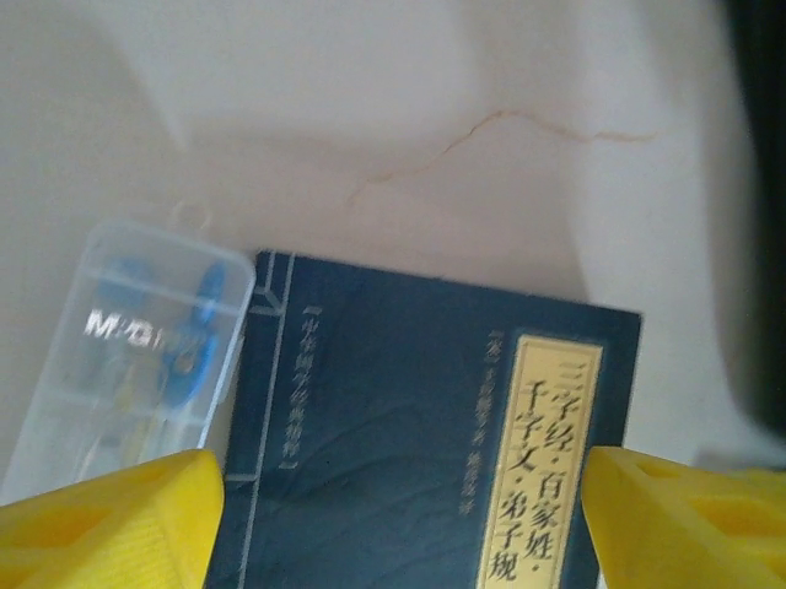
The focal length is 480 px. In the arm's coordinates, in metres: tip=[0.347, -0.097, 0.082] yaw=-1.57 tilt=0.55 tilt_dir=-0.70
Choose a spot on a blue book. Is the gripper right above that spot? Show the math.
Blue book: at (419, 417)
Where the gripper would land: (334, 405)
Offset right in the image: about 0.028 m
Offset up in the image: about -0.007 m
Image right, in the arm's axes = (cos(yaw), sin(yaw)) = (cos(-1.57), sin(-1.57)) = (0.001, -1.000)
Image up, in the arm's axes = (-sin(yaw), cos(yaw)) = (1.000, 0.001)
Move = offset right * image right + offset up * image up = 0.028 * (0.001, -1.000) + (-0.007) * (1.000, 0.001) = (-0.007, -0.028) m
New position = tip + move = (0.347, -0.097) + (-0.007, -0.028) = (0.340, -0.125) m
Distance to move = sqrt((-0.007)^2 + (-0.028)^2) = 0.029 m
Lined up (within 0.02 m)? 0.029 >= 0.02, so no
